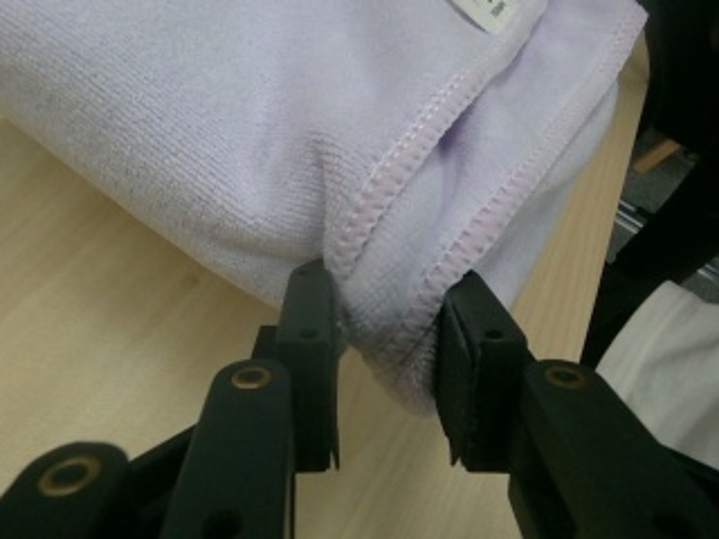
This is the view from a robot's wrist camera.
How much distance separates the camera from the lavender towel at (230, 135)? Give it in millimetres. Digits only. 108
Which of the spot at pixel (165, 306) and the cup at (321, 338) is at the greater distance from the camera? Can't see any cup
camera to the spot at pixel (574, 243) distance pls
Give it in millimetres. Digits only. 246
